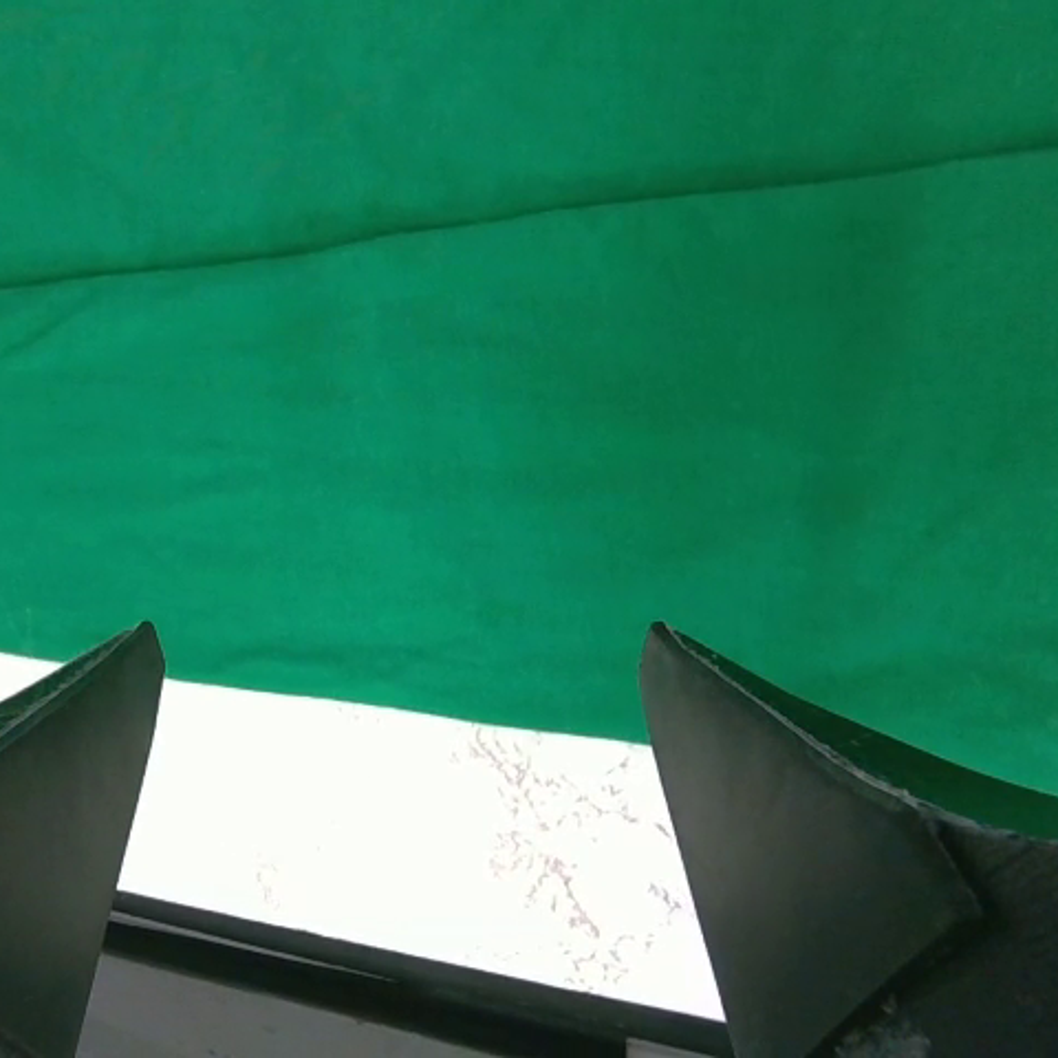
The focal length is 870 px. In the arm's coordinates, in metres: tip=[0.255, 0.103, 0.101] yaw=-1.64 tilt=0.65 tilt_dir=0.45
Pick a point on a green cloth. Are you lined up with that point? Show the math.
Green cloth: pixel (400, 351)
Spot straight below the gripper: (517, 512)
Offset right in the picture ≈ -0.032 m
Offset up in the picture ≈ 0.041 m
Picture right, in the arm's axes = (cos(yaw), sin(yaw)) = (cos(-1.64), sin(-1.64)) = (-0.069, -0.998)
Picture up, in the arm's axes = (-sin(yaw), cos(yaw)) = (0.998, -0.069)
Move = offset right × picture right + offset up × picture up = -0.032 × (-0.069, -0.998) + 0.041 × (0.998, -0.069) = (0.043, 0.029) m
Goal = tip + move = (0.255, 0.103) + (0.043, 0.029) = (0.298, 0.132) m
Length of the move = √(0.043² + 0.029²) = 0.052 m
Lined up (within 0.02 m)? 0.052 ≥ 0.02, so no
